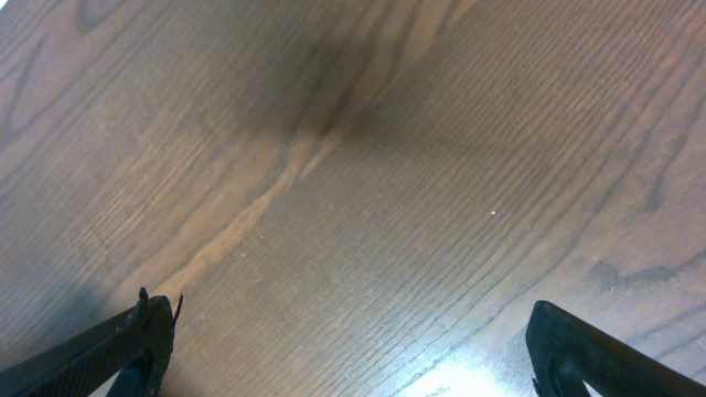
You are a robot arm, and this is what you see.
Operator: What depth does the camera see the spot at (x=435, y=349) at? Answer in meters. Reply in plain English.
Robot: The spot at (x=435, y=349) appears at a camera distance of 0.247 m.
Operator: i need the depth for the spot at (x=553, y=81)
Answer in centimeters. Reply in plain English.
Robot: Along the camera's viewing axis, the spot at (x=553, y=81) is 24.0 cm out.
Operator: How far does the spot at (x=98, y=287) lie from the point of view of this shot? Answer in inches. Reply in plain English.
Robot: Looking through the camera, the spot at (x=98, y=287) is about 12.2 in away.
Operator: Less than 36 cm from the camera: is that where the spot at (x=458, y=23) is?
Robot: yes
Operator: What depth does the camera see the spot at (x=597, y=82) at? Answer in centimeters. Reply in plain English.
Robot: From where the picture was taken, the spot at (x=597, y=82) is about 23.4 cm away.
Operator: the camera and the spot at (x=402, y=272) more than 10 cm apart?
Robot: yes
